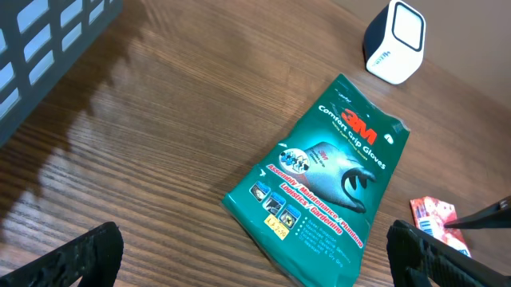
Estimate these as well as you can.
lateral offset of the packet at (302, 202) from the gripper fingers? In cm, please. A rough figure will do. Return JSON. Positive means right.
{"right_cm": 4}
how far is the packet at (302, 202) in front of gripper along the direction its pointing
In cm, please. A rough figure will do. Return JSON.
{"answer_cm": 12}
